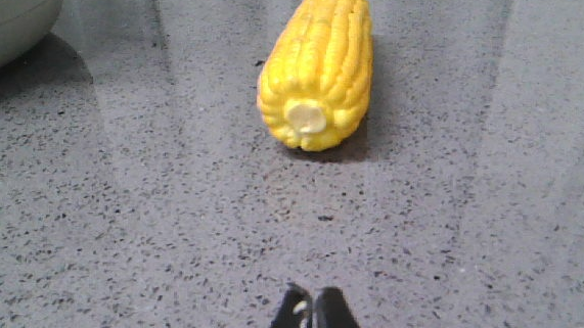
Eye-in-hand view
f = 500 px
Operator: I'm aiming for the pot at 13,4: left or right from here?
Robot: My answer: left.
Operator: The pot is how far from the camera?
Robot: The camera is 28.3 cm from the pot.
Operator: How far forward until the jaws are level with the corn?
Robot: 12.1 cm more.
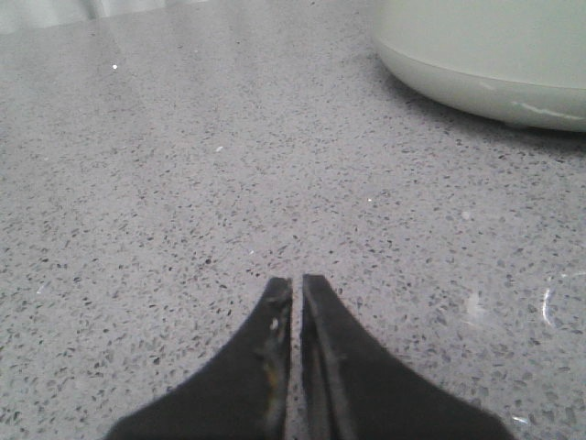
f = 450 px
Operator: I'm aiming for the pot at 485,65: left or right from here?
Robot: My answer: right.
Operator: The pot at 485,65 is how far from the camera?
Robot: The camera is 21.5 cm from the pot at 485,65.
